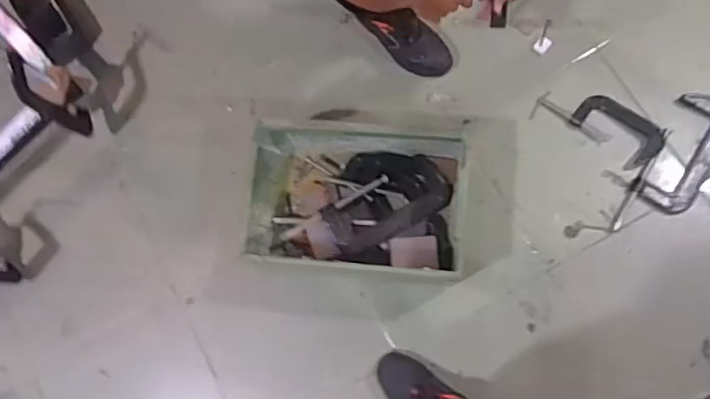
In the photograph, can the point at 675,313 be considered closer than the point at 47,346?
Yes

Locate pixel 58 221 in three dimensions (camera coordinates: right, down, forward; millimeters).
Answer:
(-739, 55, 1511)

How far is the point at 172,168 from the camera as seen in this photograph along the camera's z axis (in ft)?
4.996

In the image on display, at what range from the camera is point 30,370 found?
149.6cm

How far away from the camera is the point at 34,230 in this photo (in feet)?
4.961

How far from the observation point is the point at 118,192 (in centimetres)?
152.1

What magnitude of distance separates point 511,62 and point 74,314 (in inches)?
48.70

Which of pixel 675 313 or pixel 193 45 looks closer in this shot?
pixel 675 313

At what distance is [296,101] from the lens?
59.42 inches

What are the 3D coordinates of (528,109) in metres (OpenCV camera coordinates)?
(0.415, -0.215, 1.451)

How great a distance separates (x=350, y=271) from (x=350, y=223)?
0.368ft

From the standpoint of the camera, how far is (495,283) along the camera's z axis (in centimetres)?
140.5

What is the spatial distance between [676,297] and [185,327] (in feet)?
3.727

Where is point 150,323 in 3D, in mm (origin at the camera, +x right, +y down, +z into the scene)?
(-497, 301, 1474)

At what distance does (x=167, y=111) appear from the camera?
5.073ft

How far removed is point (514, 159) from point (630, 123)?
28.0 centimetres

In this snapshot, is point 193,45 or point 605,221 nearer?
point 605,221

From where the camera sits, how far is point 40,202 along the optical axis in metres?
1.507

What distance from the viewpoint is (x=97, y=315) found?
4.881 ft

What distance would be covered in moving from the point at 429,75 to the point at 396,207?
1.108ft

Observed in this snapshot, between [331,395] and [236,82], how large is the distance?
0.800 m
